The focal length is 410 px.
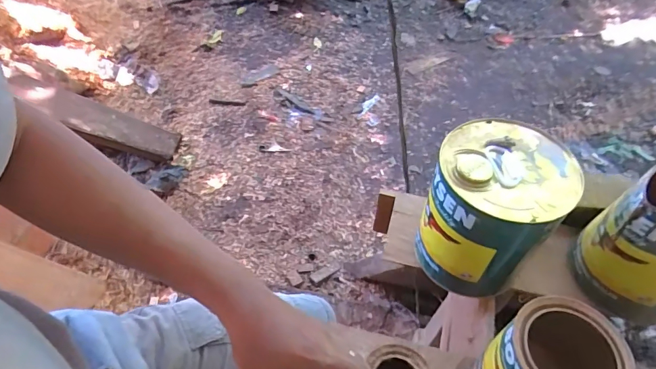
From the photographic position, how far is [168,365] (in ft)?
1.470

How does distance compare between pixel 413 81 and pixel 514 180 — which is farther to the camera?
pixel 413 81

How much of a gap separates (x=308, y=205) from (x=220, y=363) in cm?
118.9

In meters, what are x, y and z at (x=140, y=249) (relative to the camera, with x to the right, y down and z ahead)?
(-0.163, 0.056, 0.359)

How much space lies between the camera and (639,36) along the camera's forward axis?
2.099 m

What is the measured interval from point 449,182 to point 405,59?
173.9cm

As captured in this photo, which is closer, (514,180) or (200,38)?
(514,180)

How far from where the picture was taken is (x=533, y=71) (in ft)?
6.678

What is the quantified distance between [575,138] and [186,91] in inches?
70.16

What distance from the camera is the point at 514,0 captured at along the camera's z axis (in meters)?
2.224

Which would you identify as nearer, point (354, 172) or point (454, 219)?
point (454, 219)

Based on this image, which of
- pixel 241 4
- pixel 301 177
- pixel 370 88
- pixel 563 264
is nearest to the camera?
pixel 563 264

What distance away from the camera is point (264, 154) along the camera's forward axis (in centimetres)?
183.2

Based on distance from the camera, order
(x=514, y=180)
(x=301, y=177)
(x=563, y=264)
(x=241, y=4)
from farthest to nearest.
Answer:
(x=241, y=4), (x=301, y=177), (x=563, y=264), (x=514, y=180)

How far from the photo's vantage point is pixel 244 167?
5.838 feet

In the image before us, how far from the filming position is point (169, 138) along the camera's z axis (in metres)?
1.775

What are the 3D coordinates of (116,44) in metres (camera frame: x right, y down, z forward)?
(-1.059, -0.703, 2.069)

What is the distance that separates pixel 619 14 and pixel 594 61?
1.348 feet

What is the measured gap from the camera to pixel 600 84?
1.929 metres

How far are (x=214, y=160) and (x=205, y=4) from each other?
1.002 meters

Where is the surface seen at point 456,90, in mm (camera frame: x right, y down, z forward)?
(586, -428, 1899)

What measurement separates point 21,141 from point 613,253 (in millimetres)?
650

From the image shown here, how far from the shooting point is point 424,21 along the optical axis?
227.1 cm
